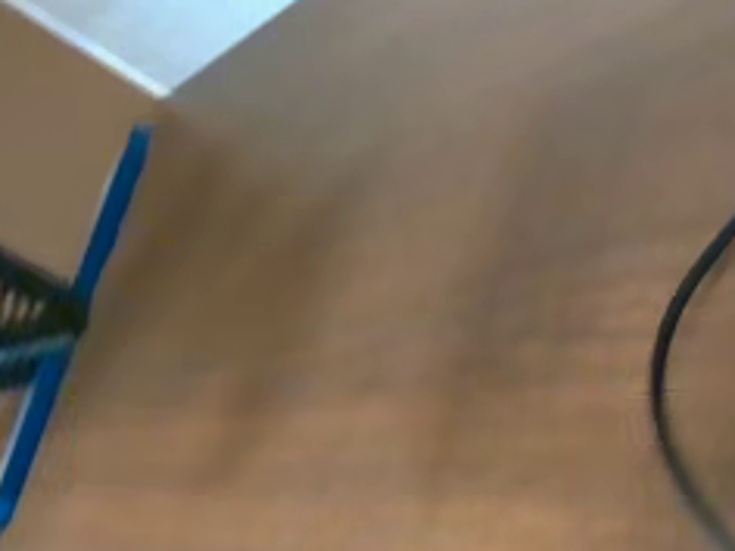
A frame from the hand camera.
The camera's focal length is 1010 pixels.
1. The point at <91, 38> — depth? Use a full sentence.
The estimated depth of the point at <91, 38> from the camera is 110.9 cm.
2. Depth estimate for the point at <708, 263>, please. Use a full sentence.
The camera's distance to the point at <708, 263> comes out to 31.8 cm.
3. Tell me the distance between the point at <440, 91> and the point at <284, 178>. Use a full sentence.
Going straight from the point at <440, 91> to the point at <284, 178> covers 16.5 cm.
4. Depth reading at the point at <577, 175>? Use a full sentence.
The photo places the point at <577, 175> at a depth of 40.6 cm.
5. How far do you reckon the point at <577, 175> is from the point at <73, 325>? Use a full sentence.
The real-world distance between the point at <577, 175> and the point at <73, 325> is approximately 20.0 cm.
